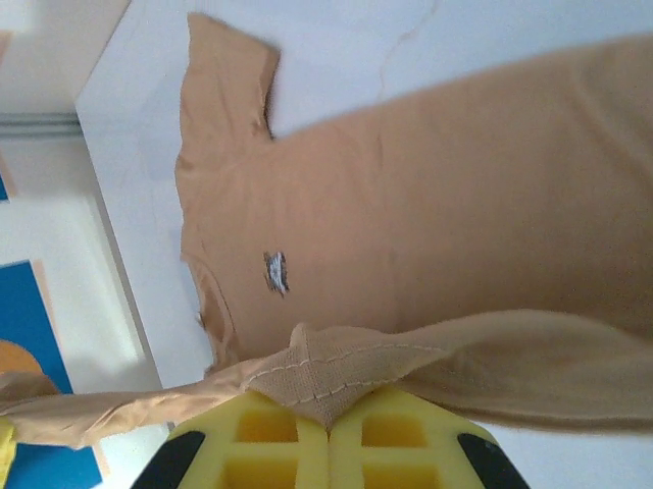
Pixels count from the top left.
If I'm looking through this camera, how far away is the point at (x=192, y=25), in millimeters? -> 417
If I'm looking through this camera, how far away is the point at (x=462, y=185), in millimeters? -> 258
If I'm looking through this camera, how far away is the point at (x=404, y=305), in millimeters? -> 312
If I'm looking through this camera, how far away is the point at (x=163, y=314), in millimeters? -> 663
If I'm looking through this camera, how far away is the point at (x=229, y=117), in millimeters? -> 411
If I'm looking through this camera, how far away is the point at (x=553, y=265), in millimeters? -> 231
